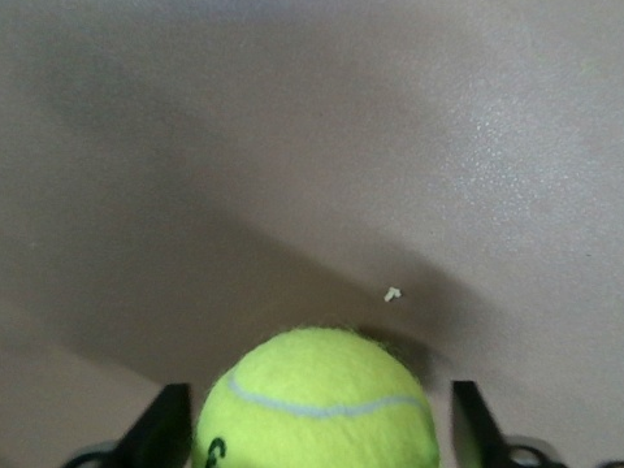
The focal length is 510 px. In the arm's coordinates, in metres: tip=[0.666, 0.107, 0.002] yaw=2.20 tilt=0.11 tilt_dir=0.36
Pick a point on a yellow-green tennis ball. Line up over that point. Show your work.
Yellow-green tennis ball: pixel (316, 434)
Where the gripper would land: (323, 398)
Offset right in the image ≈ 0.004 m
Offset up in the image ≈ 0.027 m (as if seen from straight overhead; perspective puts the point's pixel below the landing spot)
Image right, in the arm's axes = (cos(yaw), sin(yaw)) = (cos(2.20), sin(2.20)) = (-0.589, 0.808)
Image up, in the arm's axes = (-sin(yaw), cos(yaw)) = (-0.808, -0.589)
Move = offset right × image right + offset up × image up = 0.004 × (-0.589, 0.808) + 0.027 × (-0.808, -0.589) = (-0.024, -0.013) m
New position = tip + move = (0.666, 0.107) + (-0.024, -0.013) = (0.642, 0.094) m
Length of the move = √((-0.024)² + (-0.013)²) = 0.027 m
Lined up before moving (within 0.02 m)? 0.027 ≥ 0.02, so no
